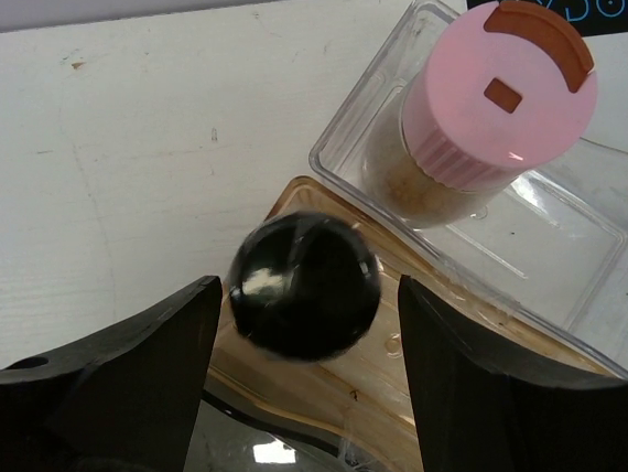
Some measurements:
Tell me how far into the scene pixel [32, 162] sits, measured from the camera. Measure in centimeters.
22.5
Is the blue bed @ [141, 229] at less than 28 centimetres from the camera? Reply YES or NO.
no blue bed visible
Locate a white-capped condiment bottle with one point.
not in this picture
